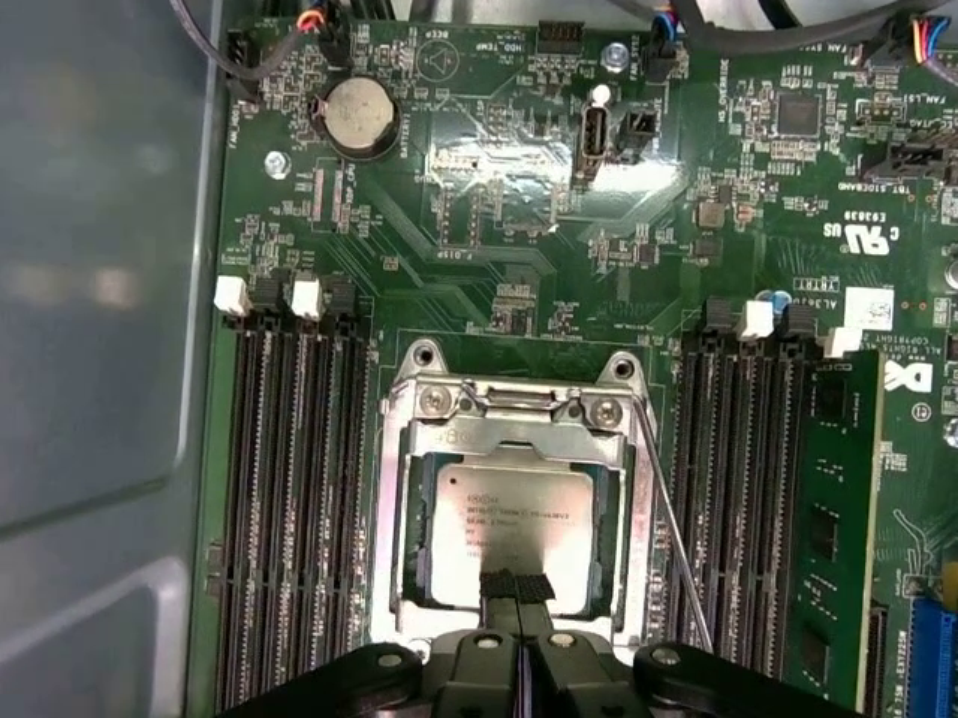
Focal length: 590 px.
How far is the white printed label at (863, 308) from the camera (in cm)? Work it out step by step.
Physical size ≈ 1.3 cm
Edge pixels: (844, 307), (892, 310)
Apparent size = √((892 - 844)² + (310 - 307)²) = 48 px
Distance = focal length · physical size / apparent size = 590 · 1.3 / 48 = 16.0 cm
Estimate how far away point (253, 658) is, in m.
0.17
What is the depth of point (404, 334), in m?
0.17
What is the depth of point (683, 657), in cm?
10.3
